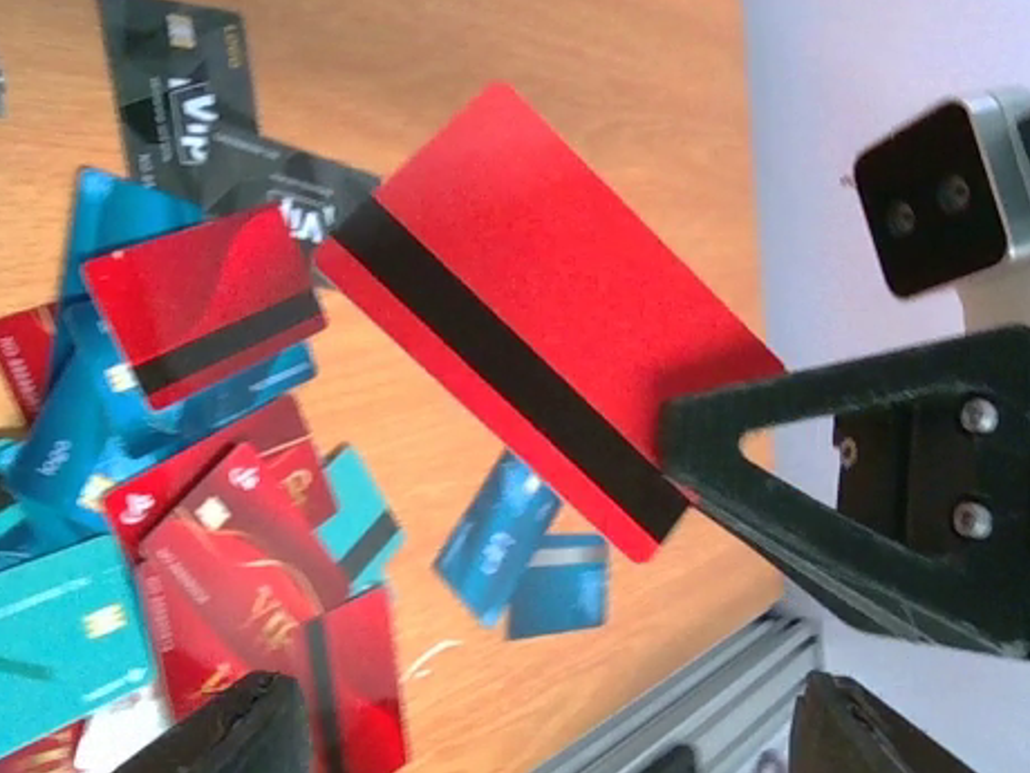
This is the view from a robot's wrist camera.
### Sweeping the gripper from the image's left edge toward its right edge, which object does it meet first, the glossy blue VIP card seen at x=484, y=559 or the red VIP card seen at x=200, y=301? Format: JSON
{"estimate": "the red VIP card"}

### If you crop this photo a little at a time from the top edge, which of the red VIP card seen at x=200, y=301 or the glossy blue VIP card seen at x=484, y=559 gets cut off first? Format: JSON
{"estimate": "the red VIP card"}

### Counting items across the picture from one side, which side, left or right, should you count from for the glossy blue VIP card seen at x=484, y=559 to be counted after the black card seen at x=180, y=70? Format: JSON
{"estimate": "left"}

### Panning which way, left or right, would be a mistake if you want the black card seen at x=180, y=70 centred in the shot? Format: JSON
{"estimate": "right"}

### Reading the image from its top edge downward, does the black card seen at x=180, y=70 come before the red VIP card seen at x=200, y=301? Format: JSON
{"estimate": "yes"}

